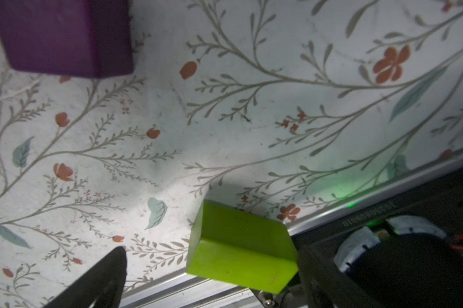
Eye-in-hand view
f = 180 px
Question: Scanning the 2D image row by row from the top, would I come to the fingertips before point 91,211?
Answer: no

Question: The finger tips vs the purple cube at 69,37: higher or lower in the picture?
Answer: lower

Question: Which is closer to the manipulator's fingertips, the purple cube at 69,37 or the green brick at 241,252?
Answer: the green brick

